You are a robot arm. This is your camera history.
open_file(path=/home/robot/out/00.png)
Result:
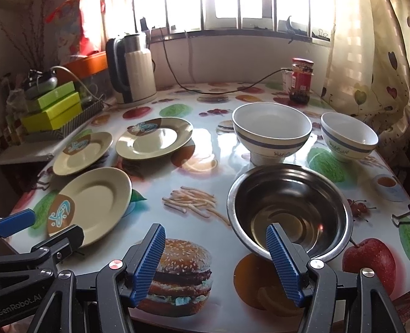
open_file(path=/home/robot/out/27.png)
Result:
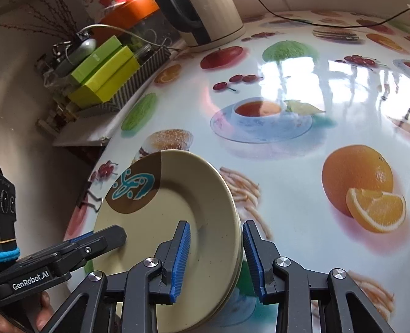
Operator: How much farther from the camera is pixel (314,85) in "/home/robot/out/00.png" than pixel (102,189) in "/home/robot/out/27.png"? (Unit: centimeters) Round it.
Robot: 39 centimeters
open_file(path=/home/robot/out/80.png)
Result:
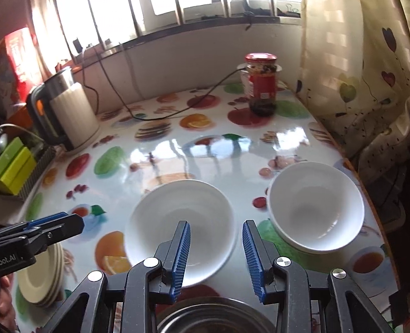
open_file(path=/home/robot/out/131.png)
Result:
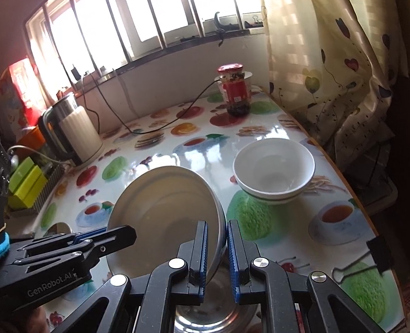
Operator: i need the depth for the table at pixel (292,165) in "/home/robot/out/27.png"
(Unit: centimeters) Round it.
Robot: 14 centimeters
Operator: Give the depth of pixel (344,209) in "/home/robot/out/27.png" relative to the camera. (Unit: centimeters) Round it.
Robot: 10 centimeters
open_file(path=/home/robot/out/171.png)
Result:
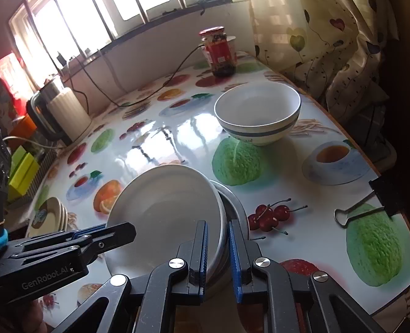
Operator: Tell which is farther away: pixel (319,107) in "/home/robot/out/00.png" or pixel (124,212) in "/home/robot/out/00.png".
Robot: Pixel (319,107) in "/home/robot/out/00.png"
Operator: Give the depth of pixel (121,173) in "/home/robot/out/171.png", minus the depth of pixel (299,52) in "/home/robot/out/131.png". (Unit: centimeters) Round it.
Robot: -9 centimeters
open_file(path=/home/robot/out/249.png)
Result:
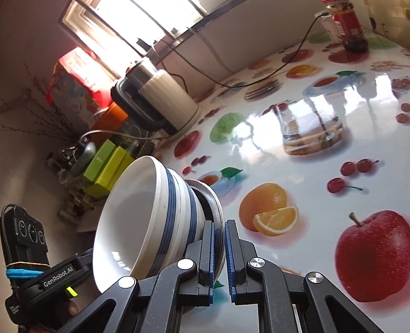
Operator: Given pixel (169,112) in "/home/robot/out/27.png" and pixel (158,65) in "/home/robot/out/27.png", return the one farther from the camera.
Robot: Pixel (158,65) in "/home/robot/out/27.png"
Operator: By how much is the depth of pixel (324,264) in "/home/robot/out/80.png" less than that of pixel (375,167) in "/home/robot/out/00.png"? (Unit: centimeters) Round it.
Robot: 8 centimeters
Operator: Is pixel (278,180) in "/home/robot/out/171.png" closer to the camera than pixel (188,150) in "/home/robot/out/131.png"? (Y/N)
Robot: Y
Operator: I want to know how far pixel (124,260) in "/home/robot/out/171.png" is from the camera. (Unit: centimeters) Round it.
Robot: 14 centimeters
